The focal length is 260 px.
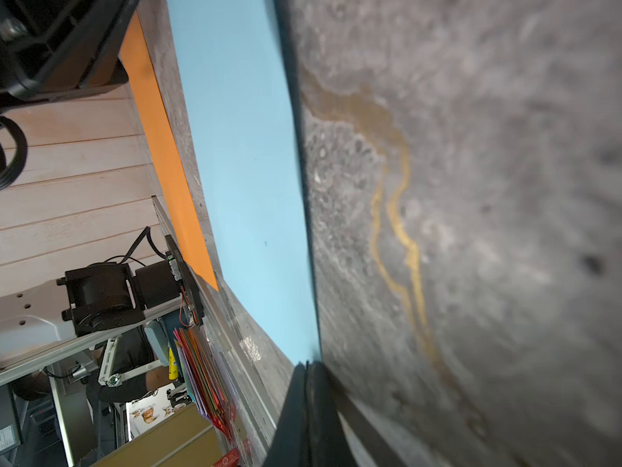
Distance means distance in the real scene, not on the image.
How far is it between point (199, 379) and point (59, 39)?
63.5cm

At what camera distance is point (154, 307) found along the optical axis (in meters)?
0.39

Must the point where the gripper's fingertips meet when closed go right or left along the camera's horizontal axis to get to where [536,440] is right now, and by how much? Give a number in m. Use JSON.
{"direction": "right", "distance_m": 0.033}

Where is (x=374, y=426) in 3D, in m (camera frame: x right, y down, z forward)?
(0.019, 0.053, 0.077)

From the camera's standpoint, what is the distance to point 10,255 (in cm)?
53.8

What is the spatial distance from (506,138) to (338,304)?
5.4cm

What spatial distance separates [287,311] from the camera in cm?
10.6

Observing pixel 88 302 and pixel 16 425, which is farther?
pixel 16 425

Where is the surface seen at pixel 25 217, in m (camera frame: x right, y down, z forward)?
(-0.584, -0.030, 0.533)

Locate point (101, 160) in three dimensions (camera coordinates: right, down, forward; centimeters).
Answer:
(-45.8, -14.8, 57.0)

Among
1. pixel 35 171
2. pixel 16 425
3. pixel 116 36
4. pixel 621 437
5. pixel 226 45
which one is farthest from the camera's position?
pixel 16 425

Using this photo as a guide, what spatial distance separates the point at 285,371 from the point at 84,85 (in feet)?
0.58

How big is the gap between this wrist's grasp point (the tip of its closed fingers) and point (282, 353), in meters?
0.04

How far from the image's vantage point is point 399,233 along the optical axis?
0.05m

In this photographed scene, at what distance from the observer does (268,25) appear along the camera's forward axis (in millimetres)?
59

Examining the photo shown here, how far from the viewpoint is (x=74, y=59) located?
122mm

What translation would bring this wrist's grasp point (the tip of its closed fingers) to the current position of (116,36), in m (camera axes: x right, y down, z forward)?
(-0.099, -0.143, 0.035)

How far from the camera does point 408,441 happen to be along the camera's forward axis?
66 millimetres

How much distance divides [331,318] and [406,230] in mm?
41

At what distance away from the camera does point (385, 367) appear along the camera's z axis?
0.212ft

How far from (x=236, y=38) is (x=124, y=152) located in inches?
26.16

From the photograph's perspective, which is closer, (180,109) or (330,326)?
(330,326)

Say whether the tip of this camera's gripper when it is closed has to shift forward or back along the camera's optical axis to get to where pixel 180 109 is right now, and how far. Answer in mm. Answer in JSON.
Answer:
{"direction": "forward", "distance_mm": 60}

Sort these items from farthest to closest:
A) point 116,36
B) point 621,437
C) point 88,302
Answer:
point 88,302
point 116,36
point 621,437

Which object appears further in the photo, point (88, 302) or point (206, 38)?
point (88, 302)

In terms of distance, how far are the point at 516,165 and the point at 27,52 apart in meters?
0.18

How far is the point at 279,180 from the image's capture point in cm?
7.8
